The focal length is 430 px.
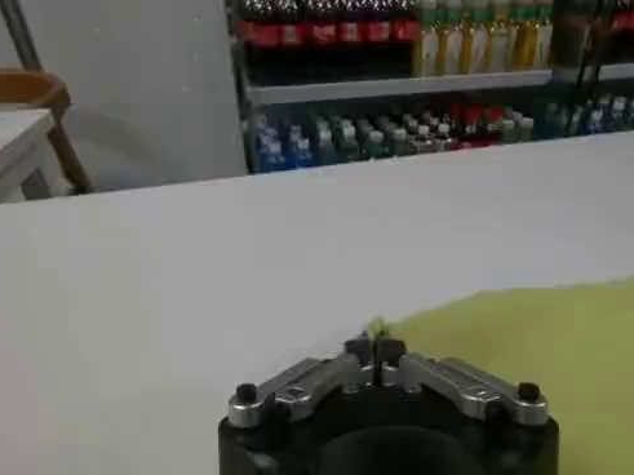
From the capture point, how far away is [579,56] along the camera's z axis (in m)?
1.13

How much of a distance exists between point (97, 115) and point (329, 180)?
1.46 meters

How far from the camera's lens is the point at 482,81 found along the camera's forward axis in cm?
117.2

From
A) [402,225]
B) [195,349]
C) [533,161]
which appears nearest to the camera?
[195,349]

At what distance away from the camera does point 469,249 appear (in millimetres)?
302

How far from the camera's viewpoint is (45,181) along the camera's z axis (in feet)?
2.37

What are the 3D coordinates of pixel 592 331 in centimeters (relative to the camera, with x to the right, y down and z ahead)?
(15.2, 5.2, 22.3)

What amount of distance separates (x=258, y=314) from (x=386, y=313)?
0.248ft

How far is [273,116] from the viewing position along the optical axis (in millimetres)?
1348

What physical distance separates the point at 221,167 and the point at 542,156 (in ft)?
4.81

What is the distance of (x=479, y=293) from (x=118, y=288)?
231 millimetres

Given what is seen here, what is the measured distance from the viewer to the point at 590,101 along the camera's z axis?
1.19 m

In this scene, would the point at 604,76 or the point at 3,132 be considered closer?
the point at 3,132

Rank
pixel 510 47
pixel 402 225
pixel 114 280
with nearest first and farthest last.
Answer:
1. pixel 114 280
2. pixel 402 225
3. pixel 510 47

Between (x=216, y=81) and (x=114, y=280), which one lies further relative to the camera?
(x=216, y=81)

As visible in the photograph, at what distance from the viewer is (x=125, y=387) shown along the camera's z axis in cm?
21.4

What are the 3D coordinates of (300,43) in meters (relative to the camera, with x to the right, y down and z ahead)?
(-0.039, -0.480, 1.063)

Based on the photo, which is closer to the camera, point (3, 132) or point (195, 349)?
point (195, 349)

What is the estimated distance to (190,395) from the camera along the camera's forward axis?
20.7 cm

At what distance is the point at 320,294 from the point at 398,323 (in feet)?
0.17

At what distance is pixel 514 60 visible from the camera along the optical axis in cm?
121.5

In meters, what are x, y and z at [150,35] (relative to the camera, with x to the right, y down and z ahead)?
(-0.561, -0.684, 1.488)

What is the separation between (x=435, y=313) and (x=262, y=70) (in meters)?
1.01
